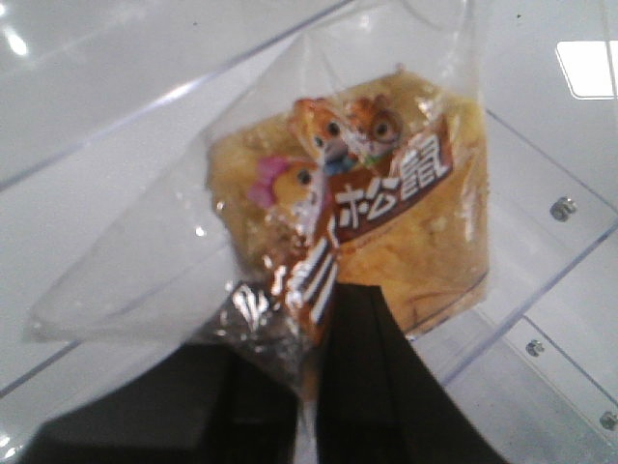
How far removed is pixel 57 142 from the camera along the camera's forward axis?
1.109 feet

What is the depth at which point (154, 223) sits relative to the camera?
29.8cm

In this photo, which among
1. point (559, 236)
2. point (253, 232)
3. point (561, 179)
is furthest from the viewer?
point (561, 179)

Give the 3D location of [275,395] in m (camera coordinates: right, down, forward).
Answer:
(-0.006, 0.030, 0.078)

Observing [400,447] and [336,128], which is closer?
[400,447]

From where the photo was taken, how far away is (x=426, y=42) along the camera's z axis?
391 mm

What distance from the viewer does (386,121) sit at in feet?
0.419

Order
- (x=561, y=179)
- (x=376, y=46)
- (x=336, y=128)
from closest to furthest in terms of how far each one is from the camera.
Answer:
(x=336, y=128), (x=561, y=179), (x=376, y=46)

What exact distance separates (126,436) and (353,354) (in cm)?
4.0

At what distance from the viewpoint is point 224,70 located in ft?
1.236

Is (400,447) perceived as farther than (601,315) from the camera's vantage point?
No

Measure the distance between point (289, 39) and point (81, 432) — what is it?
371mm

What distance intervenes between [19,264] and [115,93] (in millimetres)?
145

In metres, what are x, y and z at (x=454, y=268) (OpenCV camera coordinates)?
(0.046, 0.018, 0.152)

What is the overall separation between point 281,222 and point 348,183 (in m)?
0.032

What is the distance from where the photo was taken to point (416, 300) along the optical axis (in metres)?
0.150

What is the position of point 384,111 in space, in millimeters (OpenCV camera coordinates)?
(20, -27, 129)

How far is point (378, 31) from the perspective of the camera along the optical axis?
0.394 meters

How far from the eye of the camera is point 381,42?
38.8 centimetres

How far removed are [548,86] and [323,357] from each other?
1.160 feet

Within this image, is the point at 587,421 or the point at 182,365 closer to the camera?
the point at 182,365

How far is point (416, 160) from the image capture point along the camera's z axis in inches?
5.16
